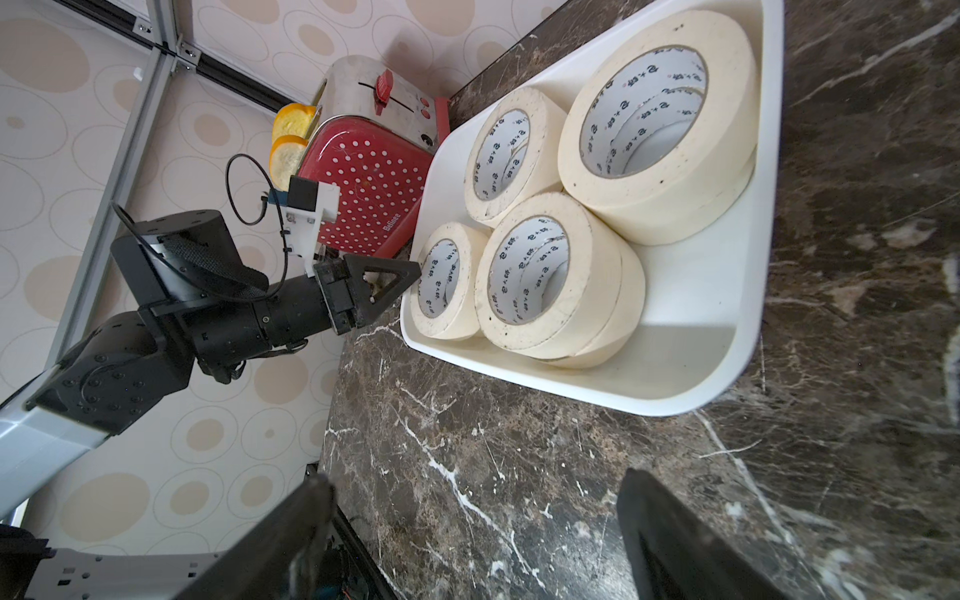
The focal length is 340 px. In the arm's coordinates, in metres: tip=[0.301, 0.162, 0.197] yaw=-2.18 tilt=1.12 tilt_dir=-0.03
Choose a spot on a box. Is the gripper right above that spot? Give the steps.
Box: pixel (690, 290)
Going straight down, the gripper lands at: (705, 467)
Offset right in the picture ≈ 0.016 m (measured parallel to the ground, though from here the point appears left of the landing spot)
Offset up in the picture ≈ 0.105 m
Picture right, in the arm's axes = (cos(yaw), sin(yaw)) = (cos(-2.18), sin(-2.18)) = (-0.572, -0.820)
Picture up, in the arm's axes = (-sin(yaw), cos(yaw)) = (0.820, -0.572)
Move = offset right * picture right + offset up * picture up = 0.016 * (-0.572, -0.820) + 0.105 * (0.820, -0.572) = (0.077, -0.073) m
Goal = tip + move = (0.301, 0.162) + (0.077, -0.073) = (0.378, 0.089) m
Distance to move = sqrt(0.077^2 + (-0.073)^2) = 0.106 m
Lined up (within 0.02 m)? 0.106 >= 0.02, so no
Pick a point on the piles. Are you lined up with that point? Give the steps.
Piles: pixel (604, 296)
Going straight down, the gripper lands at: (705, 467)
Offset right in the picture ≈ -0.018 m
Offset up in the picture ≈ 0.095 m
Picture right, in the arm's axes = (cos(yaw), sin(yaw)) = (cos(-2.18), sin(-2.18)) = (-0.572, -0.820)
Picture up, in the arm's axes = (-sin(yaw), cos(yaw)) = (0.820, -0.572)
Move = offset right * picture right + offset up * picture up = -0.018 * (-0.572, -0.820) + 0.095 * (0.820, -0.572) = (0.088, -0.040) m
Goal = tip + move = (0.301, 0.162) + (0.088, -0.040) = (0.389, 0.122) m
Distance to move = sqrt(0.088^2 + (-0.040)^2) = 0.097 m
Lined up (within 0.02 m)? 0.097 >= 0.02, so no
